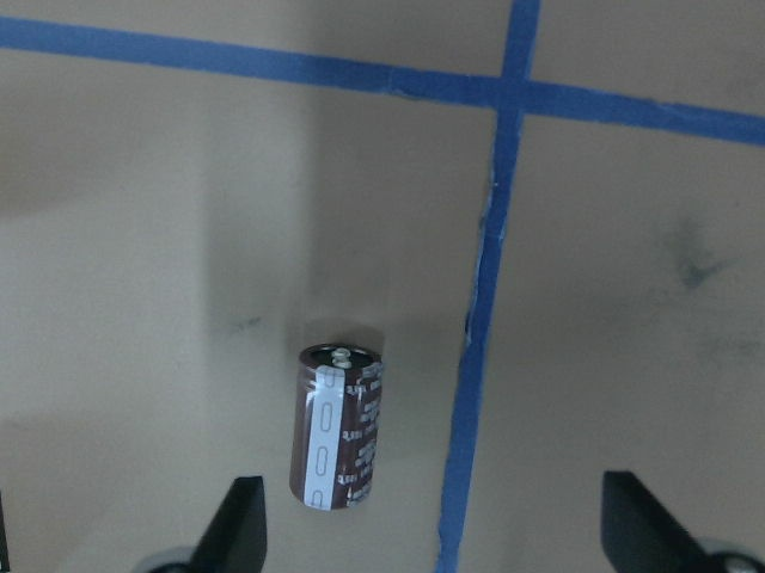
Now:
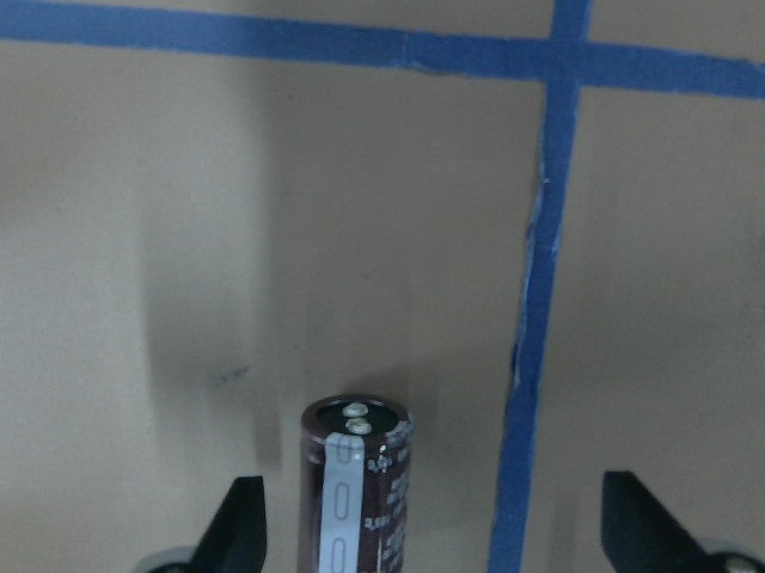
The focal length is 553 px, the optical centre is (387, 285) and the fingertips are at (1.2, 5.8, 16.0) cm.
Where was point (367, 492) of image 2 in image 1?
[346, 411]
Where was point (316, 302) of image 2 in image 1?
[315, 270]
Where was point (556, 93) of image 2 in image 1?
[504, 118]
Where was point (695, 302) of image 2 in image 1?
[610, 286]
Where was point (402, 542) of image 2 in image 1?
[372, 457]
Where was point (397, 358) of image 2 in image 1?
[376, 317]
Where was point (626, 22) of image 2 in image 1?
[559, 67]
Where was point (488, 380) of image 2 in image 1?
[446, 338]
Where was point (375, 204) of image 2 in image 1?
[364, 196]
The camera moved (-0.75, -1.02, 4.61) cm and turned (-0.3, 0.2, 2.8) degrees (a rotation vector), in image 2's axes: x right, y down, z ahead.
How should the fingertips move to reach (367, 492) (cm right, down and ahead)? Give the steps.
Match in image 1: (346, 411)
Lens distortion: small
With the camera's turn undone = (346, 411) rotated by (0.3, -0.2, -2.8) degrees = (350, 410)
Parallax in y = 410 − 492 = -82 px
Pixels from centre = 410 − 285 = 125 px
Depth = (focal length × move down − pixels from centre × move ahead) ÷ parallax = (553 × (-1.02) − 125 × 4.61) ÷ (-82) = (-564.06 − 576.25) ÷ (-82) = -1140.31 ÷ (-82) = 13.9 cm
Right of the camera = (x − centre x) × depth ÷ focal length = (367 − 387) × 13.9 ÷ 553 = -0.5 cm
Down from the camera = (y − centre y) × depth ÷ focal length = (492 − 285) × 13.9 ÷ 553 = 5.2 cm
Offset = (right, down, depth) − fingertips = (-0.5, 5.2, 13.9) − (1.2, 5.8, 16.0) = (-1.7, -0.6, -2.1) cm
If I closed now, would that point be between the fingertips? yes
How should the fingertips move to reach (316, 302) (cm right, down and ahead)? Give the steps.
Match in image 1: (315, 270)
Lens distortion: small
With the camera's turn undone = (315, 270) rotated by (0.3, -0.2, -2.8) degrees = (312, 271)
Parallax in y = 271 − 302 = -31 px
Pixels from centre = 271 − 285 = -14 px
Depth = (focal length × move down − pixels from centre × move ahead) ÷ parallax = (553 × (-1.02) − (-14) × 4.61) ÷ (-31) = (-564.06 − (-64.54)) ÷ (-31) = -499.52 ÷ (-31) = 16.1 cm
Right of the camera = (x − centre x) × depth ÷ focal length = (316 − 387) × 16.1 ÷ 553 = -2.1 cm
Down from the camera = (y − centre y) × depth ÷ focal length = (302 − 285) × 16.1 ÷ 553 = 0.5 cm
Offset = (right, down, depth) − fingertips = (-2.1, 0.5, 16.1) − (1.2, 5.8, 16.0) = (-3.3, -5.3, 0.1) cm
If I closed now, would that point be between the fingertips? no
